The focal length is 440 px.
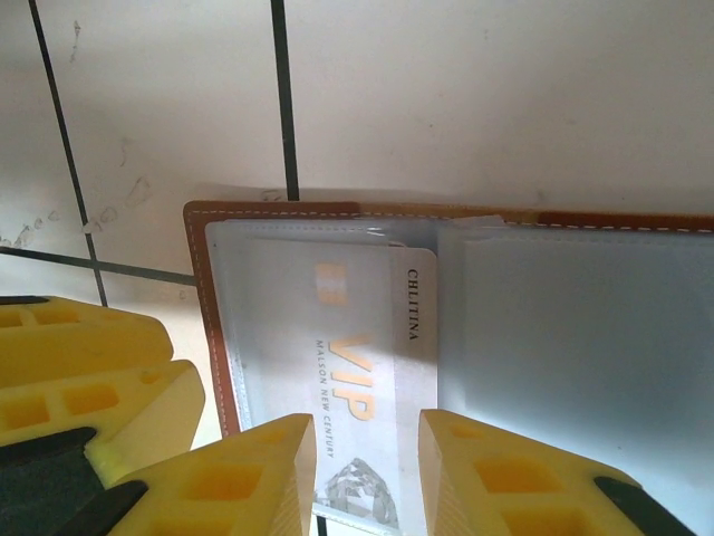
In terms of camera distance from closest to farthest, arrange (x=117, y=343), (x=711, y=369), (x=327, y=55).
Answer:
(x=711, y=369), (x=327, y=55), (x=117, y=343)

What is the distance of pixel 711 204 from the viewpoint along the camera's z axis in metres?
0.08

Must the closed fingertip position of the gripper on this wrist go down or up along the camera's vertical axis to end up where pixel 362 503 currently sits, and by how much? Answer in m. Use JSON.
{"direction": "down", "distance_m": 0.036}

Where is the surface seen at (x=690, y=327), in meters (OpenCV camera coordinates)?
(0.064, 0.010, 0.083)

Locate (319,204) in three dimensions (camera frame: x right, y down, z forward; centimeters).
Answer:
(-1.0, -1.8, 11.9)

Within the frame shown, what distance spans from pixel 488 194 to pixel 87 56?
13.7cm

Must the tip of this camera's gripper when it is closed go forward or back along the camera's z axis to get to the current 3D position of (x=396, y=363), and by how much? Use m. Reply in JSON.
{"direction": "forward", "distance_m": 0.019}

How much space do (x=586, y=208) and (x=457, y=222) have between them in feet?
0.09

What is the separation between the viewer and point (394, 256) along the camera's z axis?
0.10 m

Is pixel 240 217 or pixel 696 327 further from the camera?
pixel 240 217

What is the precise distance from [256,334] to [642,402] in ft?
0.32

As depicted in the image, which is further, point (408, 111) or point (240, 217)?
point (240, 217)

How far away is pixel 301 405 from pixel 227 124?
0.09m

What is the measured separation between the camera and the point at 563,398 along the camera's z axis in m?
0.10

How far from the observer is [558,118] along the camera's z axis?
0.289ft

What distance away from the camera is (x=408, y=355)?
11.0 centimetres

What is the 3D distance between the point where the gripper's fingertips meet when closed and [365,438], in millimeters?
34

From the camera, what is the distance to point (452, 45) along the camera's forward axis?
0.09m

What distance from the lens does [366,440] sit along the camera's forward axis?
125mm

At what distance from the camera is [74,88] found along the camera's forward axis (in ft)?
0.49

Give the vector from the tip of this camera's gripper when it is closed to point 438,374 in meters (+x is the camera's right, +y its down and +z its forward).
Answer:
(0.018, -0.010, 0.014)

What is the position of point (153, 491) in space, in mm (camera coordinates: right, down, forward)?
(-29, 31, 62)

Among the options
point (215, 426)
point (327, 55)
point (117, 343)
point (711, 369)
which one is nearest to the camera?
point (711, 369)

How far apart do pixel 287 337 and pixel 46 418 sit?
5.8 centimetres

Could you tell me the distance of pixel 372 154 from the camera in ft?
0.36

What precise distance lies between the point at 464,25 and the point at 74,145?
0.471 feet
